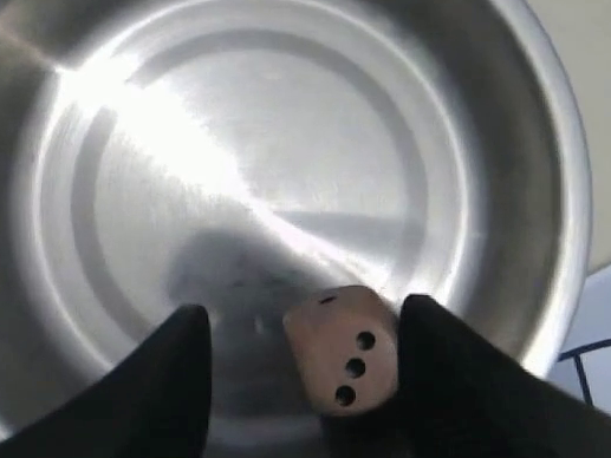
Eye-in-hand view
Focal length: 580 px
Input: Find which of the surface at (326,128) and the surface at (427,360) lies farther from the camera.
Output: The surface at (326,128)
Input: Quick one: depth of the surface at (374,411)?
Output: ~17.3 cm
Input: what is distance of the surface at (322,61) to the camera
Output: ~18.9 cm
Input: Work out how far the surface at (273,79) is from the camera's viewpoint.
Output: ~18.9 cm
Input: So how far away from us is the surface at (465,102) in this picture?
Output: ~18.2 cm
